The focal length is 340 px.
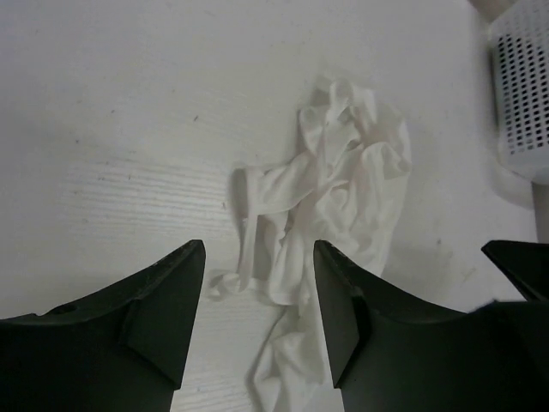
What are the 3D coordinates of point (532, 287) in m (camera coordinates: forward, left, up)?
(0.249, -0.199, -0.057)

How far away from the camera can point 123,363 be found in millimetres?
69

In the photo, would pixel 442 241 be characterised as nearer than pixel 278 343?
No

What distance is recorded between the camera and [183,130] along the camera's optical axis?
228 mm

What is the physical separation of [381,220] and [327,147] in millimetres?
82

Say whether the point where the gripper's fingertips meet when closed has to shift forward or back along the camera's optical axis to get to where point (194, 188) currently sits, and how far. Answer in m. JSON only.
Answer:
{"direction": "forward", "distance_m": 0.079}

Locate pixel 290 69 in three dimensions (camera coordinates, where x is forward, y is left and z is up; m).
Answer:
(0.296, -0.020, 0.126)

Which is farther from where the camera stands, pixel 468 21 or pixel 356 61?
pixel 468 21

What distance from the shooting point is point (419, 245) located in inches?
15.17

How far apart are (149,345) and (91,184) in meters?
0.138

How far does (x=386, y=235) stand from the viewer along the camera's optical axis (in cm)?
29.3

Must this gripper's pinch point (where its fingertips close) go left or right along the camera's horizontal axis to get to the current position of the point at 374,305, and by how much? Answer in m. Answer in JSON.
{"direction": "right", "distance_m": 0.028}

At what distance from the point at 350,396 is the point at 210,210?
167mm

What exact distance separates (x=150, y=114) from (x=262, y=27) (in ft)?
0.438

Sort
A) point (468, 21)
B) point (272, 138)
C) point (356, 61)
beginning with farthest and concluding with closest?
point (468, 21) > point (356, 61) > point (272, 138)

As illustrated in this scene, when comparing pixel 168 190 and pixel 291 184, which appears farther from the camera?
pixel 291 184

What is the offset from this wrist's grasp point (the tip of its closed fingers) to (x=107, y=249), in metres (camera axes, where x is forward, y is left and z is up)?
(0.043, 0.088, -0.006)

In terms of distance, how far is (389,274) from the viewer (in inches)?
13.64

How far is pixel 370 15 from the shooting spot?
1.250ft

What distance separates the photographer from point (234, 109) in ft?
0.838

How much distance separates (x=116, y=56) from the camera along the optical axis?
208 millimetres

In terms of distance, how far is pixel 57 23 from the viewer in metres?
0.190

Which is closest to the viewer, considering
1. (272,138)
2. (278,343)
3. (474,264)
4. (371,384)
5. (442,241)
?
(371,384)

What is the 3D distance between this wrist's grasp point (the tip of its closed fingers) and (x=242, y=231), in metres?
0.099

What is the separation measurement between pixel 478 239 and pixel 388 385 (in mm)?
504

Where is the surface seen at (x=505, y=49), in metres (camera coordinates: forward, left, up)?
(0.567, -0.407, 0.276)
